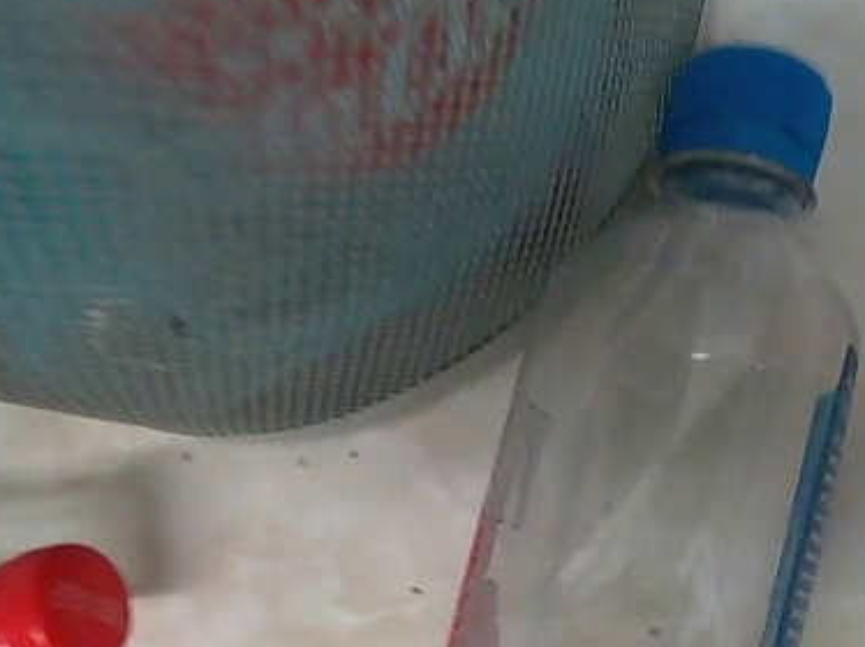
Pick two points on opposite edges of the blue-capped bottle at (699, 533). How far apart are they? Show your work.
True size ≈ 5.8 cm
Edges: (491, 480), (818, 564)
Size in pixels = √((818 - 491)² + (564 - 480)²) = 338 px
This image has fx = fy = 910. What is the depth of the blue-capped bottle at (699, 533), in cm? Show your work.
Distance from the camera = focal length × true size / size in pixels = 910 × 5.8 / 338 = 15.6 cm
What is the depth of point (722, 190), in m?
0.16
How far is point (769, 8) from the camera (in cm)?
20.3
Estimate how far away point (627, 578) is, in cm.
15.4
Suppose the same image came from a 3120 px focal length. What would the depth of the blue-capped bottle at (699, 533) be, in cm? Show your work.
Distance from the camera = focal length × true size / size in pixels = 3120 × 5.8 / 338 = 53.5 cm
